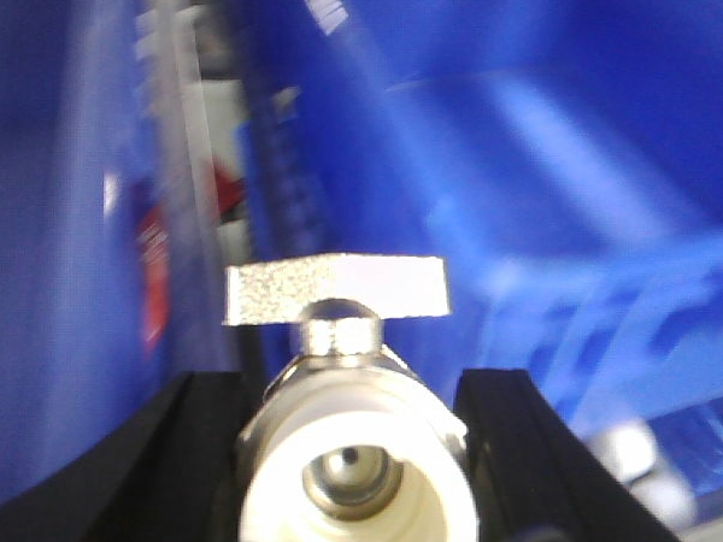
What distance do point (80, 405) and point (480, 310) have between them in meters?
0.138

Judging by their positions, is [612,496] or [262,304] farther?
[262,304]

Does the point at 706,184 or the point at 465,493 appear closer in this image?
the point at 465,493

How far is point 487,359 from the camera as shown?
24.4cm

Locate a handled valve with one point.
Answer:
(352, 487)

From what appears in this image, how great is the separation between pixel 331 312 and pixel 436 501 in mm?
36

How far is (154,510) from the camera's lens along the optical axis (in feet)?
0.259

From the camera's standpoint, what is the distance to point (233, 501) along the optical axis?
95 mm

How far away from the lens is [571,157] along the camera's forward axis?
1.820ft

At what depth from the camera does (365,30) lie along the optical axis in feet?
1.855

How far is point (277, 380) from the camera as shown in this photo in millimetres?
112

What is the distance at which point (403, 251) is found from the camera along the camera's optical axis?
315 millimetres

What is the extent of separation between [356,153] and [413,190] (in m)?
0.107

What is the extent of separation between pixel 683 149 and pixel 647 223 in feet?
0.259

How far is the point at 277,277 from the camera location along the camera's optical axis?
11.4cm

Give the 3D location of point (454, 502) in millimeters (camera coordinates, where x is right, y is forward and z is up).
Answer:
(14, 95, -35)

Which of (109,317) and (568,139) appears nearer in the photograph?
(109,317)

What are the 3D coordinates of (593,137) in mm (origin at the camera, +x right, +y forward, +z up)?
(222, 575, 128)
